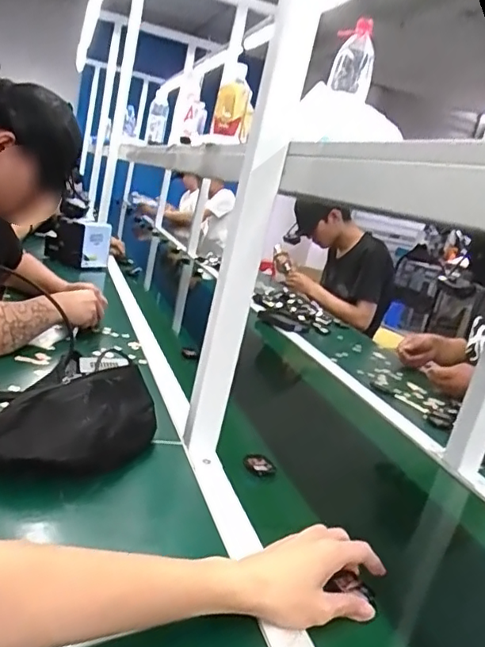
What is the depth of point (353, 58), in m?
1.150
